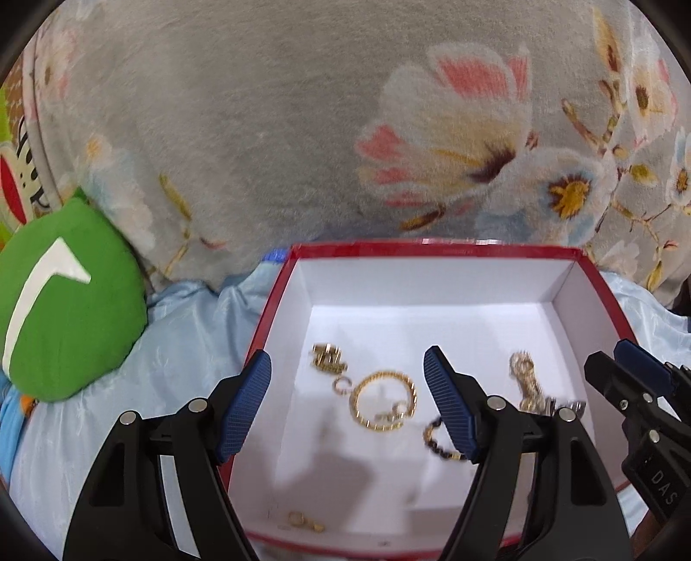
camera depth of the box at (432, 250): 24.2 cm.
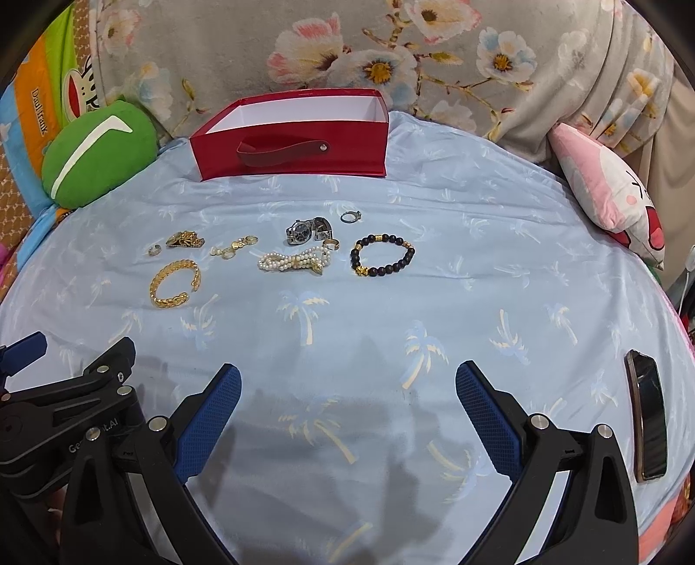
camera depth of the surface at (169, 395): 15.5 cm.
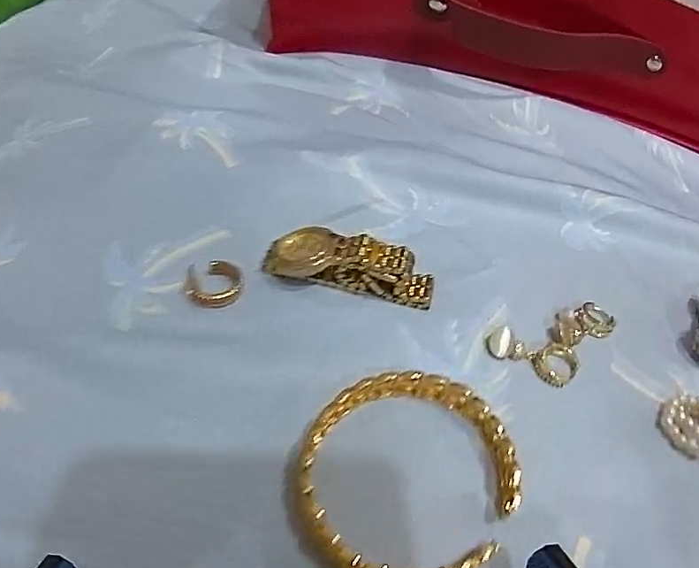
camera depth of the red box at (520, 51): 25.8 cm.
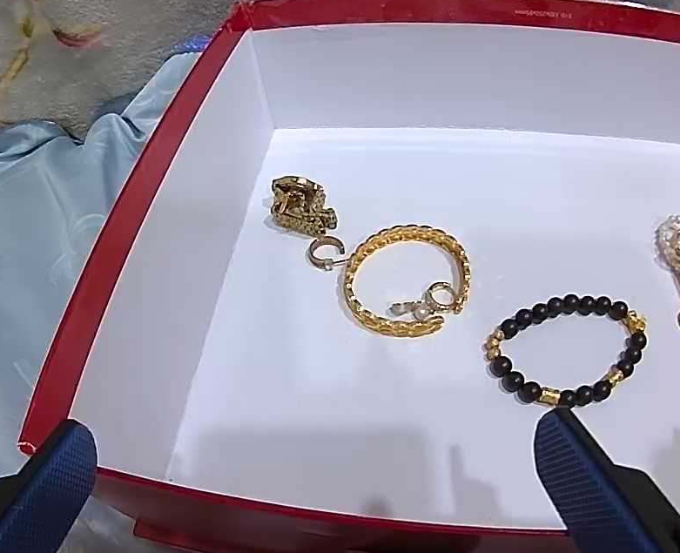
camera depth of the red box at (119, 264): 17.1 cm.
